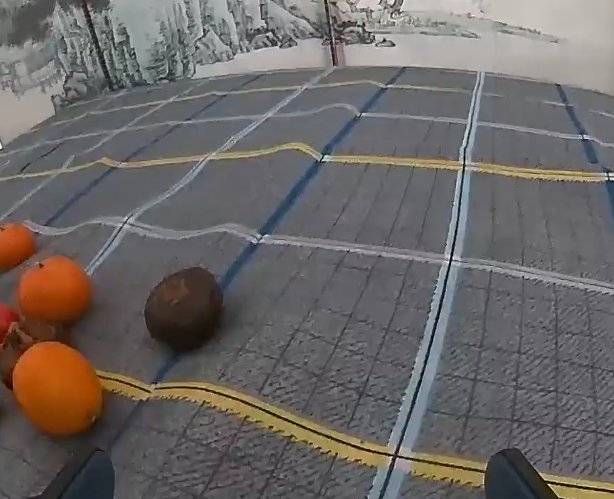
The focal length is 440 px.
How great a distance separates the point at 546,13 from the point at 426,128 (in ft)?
1.367

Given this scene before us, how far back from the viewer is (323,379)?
0.521 ft

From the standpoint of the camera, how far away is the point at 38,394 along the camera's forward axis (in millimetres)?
136

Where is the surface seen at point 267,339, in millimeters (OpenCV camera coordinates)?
(-16, 37, 180)

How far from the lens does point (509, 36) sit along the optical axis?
0.583 meters

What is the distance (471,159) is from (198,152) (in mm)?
229

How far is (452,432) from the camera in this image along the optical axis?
133mm

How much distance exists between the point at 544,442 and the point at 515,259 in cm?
10.4

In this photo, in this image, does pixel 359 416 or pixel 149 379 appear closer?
pixel 359 416

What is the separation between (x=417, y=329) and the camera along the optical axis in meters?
0.174

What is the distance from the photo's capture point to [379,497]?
11.8 cm

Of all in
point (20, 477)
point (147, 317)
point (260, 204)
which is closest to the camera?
point (20, 477)

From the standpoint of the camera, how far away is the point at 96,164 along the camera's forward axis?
1.357ft

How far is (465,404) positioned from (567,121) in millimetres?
359

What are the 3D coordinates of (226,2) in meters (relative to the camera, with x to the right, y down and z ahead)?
(-0.140, -0.460, 0.709)

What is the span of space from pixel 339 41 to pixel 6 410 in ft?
2.381

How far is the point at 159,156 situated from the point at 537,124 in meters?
0.352

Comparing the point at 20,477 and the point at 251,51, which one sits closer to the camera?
the point at 20,477

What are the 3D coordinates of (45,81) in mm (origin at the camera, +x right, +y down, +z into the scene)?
(-625, -437, 886)

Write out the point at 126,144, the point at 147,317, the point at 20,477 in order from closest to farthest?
1. the point at 20,477
2. the point at 147,317
3. the point at 126,144

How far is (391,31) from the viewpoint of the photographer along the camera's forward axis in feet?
2.176

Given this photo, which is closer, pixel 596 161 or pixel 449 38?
pixel 596 161

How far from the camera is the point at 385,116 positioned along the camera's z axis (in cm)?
39.8
